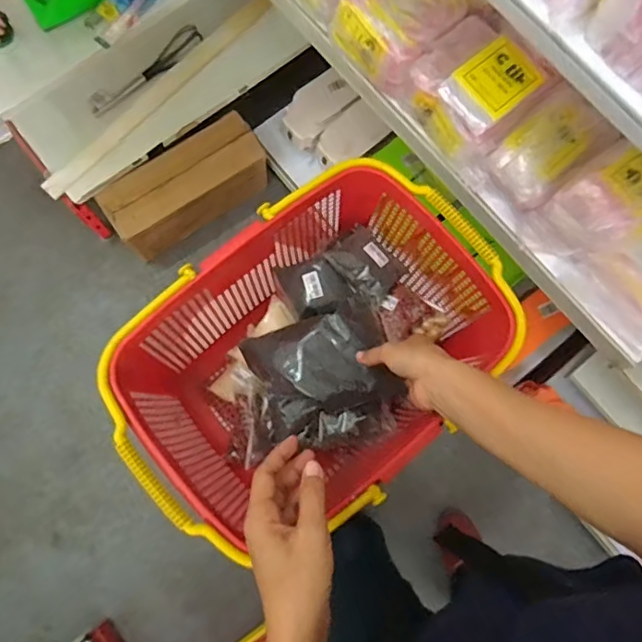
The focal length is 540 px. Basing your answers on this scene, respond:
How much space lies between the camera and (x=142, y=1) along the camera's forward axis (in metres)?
1.07

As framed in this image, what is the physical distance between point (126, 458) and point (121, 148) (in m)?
0.96

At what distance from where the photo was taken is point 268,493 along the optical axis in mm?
423

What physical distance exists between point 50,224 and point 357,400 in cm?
112.8

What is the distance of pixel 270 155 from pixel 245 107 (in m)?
0.13

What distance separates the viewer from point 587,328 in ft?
2.80

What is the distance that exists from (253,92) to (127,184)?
375 millimetres

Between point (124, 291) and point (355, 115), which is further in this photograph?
point (124, 291)

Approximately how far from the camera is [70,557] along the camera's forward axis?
1.33m

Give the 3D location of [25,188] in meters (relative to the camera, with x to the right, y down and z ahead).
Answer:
(-0.792, -0.354, 1.447)

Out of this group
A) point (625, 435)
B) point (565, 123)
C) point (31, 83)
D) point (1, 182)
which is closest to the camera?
point (625, 435)

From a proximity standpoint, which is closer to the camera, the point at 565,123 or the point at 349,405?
the point at 349,405

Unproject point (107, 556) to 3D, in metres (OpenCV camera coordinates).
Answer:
(-0.534, 0.589, 1.352)

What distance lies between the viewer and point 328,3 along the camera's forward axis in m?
0.84

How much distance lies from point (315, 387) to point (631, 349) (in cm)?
52.5

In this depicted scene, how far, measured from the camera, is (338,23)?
84.9cm

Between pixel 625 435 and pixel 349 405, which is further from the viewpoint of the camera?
pixel 349 405

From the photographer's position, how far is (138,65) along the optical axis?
1.28 meters

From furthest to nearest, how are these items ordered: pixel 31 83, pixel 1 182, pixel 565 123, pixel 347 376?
pixel 1 182
pixel 31 83
pixel 565 123
pixel 347 376

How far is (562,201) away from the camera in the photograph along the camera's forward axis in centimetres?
76.9

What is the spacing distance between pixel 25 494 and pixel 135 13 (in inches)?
45.12

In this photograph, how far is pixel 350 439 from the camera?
0.67 meters

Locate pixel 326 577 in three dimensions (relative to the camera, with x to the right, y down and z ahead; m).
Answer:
(0.004, 0.178, 0.375)
